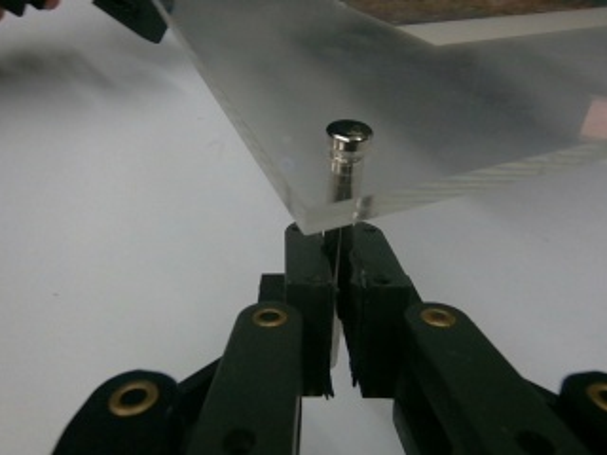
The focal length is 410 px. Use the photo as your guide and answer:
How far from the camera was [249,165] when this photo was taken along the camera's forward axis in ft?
0.689

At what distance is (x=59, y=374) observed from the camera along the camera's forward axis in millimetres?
144

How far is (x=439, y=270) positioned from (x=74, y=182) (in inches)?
7.06

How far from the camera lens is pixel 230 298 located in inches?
6.38

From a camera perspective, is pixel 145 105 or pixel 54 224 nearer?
pixel 54 224

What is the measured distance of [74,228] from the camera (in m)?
0.187

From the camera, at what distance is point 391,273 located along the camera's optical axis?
0.077 meters

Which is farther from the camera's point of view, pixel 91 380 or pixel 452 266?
pixel 452 266

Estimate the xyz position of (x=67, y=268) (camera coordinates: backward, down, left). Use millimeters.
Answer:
(-173, 17, 101)

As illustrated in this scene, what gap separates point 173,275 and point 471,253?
124mm

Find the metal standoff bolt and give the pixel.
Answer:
(348,150)

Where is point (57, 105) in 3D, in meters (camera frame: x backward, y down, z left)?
(-0.249, -0.075, 0.151)

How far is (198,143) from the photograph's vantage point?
8.77 inches

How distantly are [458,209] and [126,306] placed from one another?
148 millimetres

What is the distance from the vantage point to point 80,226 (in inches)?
7.39

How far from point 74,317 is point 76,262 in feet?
0.090

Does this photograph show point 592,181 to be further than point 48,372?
Yes

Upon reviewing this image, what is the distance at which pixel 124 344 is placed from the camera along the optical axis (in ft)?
0.496
